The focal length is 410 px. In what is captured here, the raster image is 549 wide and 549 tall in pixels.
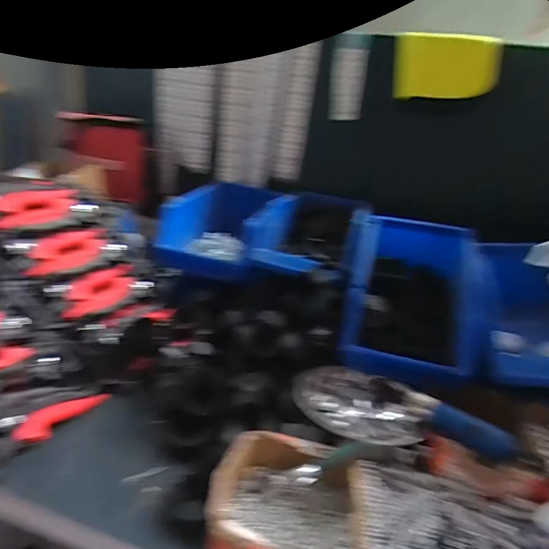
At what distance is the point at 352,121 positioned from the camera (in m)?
1.022

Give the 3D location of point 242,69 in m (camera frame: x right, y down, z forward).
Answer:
(-0.085, -0.537, 1.080)

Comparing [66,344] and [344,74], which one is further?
[344,74]

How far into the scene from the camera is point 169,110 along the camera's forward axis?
1.162 metres

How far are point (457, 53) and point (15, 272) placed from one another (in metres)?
0.967

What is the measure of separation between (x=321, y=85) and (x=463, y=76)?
0.328 m

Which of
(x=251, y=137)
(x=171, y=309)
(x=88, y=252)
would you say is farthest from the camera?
(x=251, y=137)

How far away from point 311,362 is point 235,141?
27.76 inches

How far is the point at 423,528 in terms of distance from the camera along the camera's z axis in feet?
1.569

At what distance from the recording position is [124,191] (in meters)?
1.128

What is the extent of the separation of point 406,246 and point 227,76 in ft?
2.158

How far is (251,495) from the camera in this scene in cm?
47.9

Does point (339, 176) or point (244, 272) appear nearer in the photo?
point (244, 272)

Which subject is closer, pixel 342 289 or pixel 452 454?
pixel 452 454

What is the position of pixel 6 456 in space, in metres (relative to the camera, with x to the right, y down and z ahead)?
(-0.326, 0.221, 0.501)

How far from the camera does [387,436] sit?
1.873 feet

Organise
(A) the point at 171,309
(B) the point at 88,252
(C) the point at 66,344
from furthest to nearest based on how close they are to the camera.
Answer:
(A) the point at 171,309 → (B) the point at 88,252 → (C) the point at 66,344

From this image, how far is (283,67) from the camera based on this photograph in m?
1.044

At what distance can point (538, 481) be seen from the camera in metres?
0.523

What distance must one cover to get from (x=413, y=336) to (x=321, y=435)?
0.391 meters

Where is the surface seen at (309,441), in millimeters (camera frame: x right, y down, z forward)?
(44, 211, 523)

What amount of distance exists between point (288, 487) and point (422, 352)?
17.12 inches

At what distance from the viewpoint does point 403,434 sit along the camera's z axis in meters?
0.568
